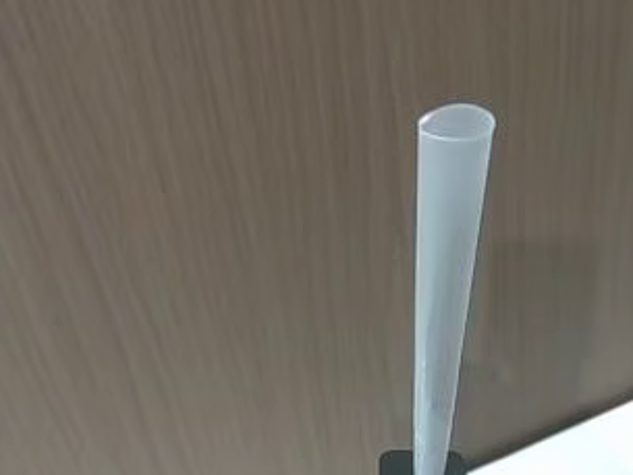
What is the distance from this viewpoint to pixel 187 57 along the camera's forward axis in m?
0.271

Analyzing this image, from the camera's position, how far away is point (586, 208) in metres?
0.367

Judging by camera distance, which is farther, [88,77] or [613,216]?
[613,216]

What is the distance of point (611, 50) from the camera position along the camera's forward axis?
0.331 metres

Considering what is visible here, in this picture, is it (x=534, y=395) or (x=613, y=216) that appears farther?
(x=534, y=395)

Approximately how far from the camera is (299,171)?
304 millimetres

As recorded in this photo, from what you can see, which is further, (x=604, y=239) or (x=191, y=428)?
(x=604, y=239)

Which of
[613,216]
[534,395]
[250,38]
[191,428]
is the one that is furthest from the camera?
[534,395]

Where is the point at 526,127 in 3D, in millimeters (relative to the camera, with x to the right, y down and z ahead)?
(86, -45, 333)

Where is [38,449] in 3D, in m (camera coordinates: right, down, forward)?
(-0.105, 0.081, 0.316)

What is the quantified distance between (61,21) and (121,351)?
12.1 cm

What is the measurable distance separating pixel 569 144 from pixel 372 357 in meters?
0.126

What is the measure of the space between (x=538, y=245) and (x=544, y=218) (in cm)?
1.4

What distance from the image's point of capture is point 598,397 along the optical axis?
0.439 metres

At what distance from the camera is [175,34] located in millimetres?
266

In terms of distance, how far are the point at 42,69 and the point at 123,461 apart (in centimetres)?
16.2

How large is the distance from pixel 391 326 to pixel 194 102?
0.445 feet

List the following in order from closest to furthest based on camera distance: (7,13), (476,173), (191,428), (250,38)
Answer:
(476,173) → (7,13) → (250,38) → (191,428)

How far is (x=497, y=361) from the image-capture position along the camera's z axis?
0.393 m

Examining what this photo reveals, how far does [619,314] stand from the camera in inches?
16.20

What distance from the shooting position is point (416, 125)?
1.029 feet

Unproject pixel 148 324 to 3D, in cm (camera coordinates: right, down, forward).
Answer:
(-6.2, 3.3, 31.0)

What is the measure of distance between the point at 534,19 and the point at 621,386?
23.0 centimetres
